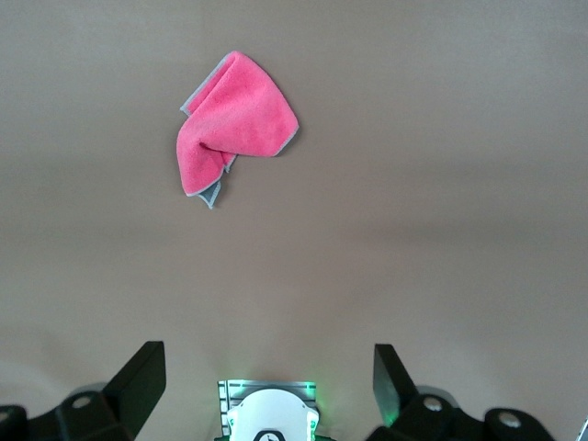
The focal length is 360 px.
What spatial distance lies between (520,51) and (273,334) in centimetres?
59.1

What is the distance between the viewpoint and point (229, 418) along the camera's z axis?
2.350 ft

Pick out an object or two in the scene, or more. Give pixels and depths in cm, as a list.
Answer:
- towel (234, 124): 47.5 cm

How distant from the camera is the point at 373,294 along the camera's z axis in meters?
0.627

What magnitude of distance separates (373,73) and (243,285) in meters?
0.395

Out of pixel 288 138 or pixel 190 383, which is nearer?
pixel 288 138

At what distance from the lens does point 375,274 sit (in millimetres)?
612

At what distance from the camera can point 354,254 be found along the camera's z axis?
0.598m

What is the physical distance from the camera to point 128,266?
0.609 meters

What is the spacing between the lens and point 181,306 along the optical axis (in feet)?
2.095

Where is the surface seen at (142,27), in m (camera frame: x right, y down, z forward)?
(-0.206, -0.262, 0.473)

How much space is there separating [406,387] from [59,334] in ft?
2.451

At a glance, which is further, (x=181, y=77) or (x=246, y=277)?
(x=246, y=277)

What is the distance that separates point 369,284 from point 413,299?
8.7 cm

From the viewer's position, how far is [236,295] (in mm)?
629

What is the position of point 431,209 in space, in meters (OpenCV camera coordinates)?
(0.216, -0.021, 0.567)

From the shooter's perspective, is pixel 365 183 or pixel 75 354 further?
pixel 75 354

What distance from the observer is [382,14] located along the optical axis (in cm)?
46.6
